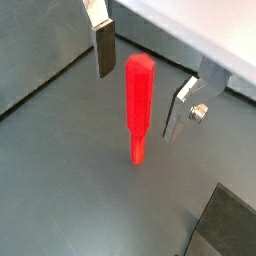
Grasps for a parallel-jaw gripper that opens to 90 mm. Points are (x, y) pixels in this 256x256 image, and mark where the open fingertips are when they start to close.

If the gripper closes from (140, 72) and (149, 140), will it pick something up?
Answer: Yes

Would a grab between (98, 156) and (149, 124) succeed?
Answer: No

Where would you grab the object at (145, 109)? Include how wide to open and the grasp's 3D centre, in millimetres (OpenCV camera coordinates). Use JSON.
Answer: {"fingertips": [[114, 101], [164, 102]], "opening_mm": 44, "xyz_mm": [13, -18, 140]}

